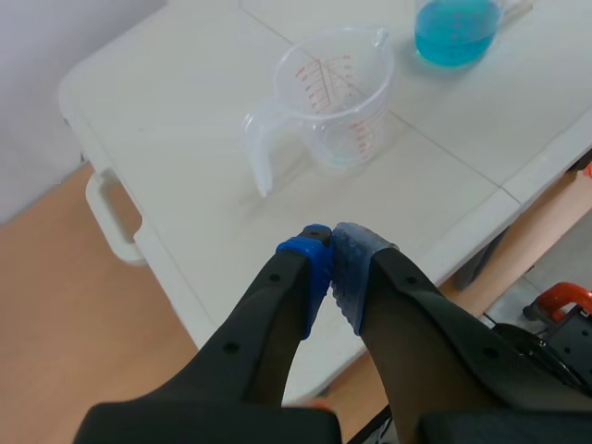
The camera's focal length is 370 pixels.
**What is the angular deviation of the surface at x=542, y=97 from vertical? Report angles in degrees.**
approximately 90°

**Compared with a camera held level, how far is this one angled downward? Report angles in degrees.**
approximately 60°

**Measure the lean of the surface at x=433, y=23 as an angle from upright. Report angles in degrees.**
approximately 2°

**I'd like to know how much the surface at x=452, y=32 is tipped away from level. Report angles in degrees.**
approximately 89°

